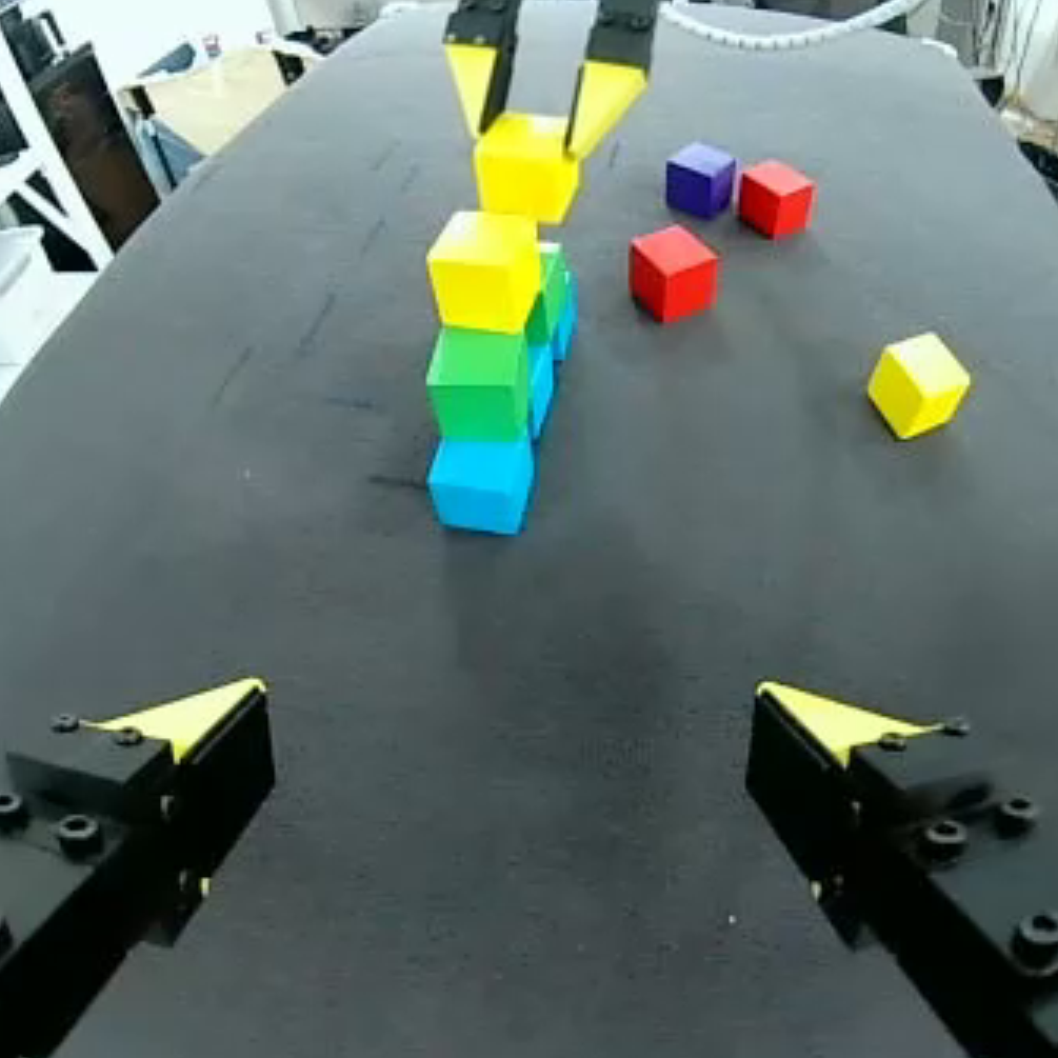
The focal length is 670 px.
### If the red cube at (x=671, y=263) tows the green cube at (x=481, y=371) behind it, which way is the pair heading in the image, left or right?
Right

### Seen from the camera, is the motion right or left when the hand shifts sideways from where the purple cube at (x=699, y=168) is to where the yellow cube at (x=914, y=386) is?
Right

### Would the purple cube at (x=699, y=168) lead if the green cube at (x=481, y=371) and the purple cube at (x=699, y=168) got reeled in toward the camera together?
No

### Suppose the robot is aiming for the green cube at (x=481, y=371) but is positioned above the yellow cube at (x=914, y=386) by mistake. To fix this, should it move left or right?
Left

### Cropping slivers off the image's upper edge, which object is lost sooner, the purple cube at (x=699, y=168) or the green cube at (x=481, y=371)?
The purple cube

